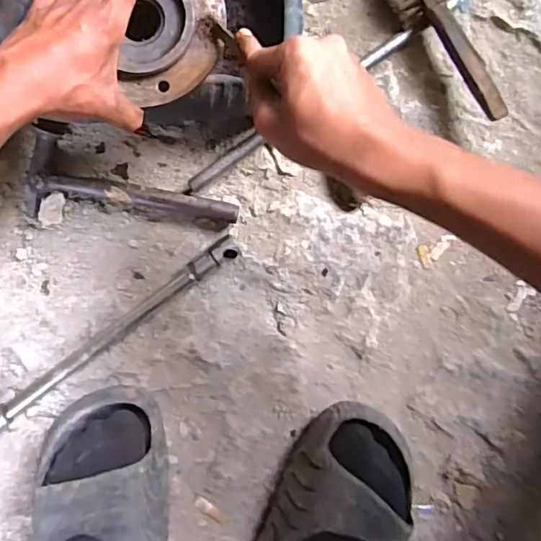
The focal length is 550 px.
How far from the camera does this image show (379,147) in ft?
1.057

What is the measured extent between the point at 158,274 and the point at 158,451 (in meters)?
0.154

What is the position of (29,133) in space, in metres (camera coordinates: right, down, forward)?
(-0.239, -0.135, 0.508)

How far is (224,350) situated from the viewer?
0.570 metres

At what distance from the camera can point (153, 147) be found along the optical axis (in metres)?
0.531

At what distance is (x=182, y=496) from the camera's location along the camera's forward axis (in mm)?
574

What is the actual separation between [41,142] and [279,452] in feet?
1.246

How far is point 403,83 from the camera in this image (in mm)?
551

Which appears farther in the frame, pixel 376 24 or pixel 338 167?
pixel 376 24

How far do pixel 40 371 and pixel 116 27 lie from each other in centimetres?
33.4

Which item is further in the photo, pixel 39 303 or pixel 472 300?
pixel 472 300

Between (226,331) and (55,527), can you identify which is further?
(226,331)

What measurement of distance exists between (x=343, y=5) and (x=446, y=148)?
297 mm

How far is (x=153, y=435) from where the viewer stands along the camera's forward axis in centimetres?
51.9

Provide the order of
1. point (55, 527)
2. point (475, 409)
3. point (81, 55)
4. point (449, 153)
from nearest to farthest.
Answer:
point (449, 153) < point (81, 55) < point (55, 527) < point (475, 409)

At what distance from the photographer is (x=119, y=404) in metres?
0.509

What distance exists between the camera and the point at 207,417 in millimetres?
574

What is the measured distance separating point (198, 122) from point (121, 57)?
140mm

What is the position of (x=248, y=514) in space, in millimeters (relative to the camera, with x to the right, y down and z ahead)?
(-25, 227, 594)

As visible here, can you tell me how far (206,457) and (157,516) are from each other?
0.080 m

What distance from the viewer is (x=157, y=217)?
0.541m

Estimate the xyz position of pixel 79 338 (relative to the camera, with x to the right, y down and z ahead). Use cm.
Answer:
(-18.5, 6.2, 53.7)

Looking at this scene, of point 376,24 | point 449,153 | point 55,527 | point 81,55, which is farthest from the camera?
point 376,24
